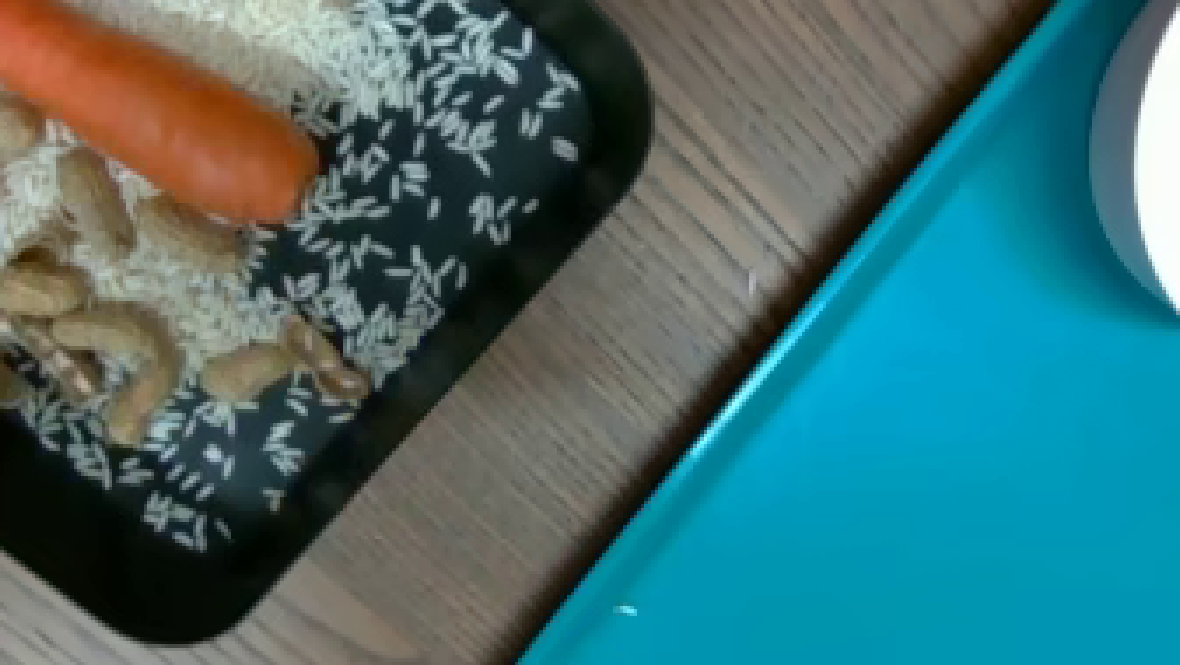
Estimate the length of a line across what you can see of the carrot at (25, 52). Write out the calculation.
Actual span ≈ 2.3 cm
Opposite edges: (5, 86), (58, 0)
Span in the image = √((58 - 5)² + (86 - 0)²) = 101 px
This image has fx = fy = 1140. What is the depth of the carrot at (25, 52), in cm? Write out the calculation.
Depth = focal length · actual span / span in the image = 1140 · 2.3 / 101 = 26.0 cm
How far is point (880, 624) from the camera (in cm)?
33.7
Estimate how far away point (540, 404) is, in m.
0.313
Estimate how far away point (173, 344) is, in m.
0.294
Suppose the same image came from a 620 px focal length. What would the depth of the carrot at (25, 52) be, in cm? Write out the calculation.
Depth = focal length · actual span / span in the image = 620 · 2.3 / 101 = 14.1 cm
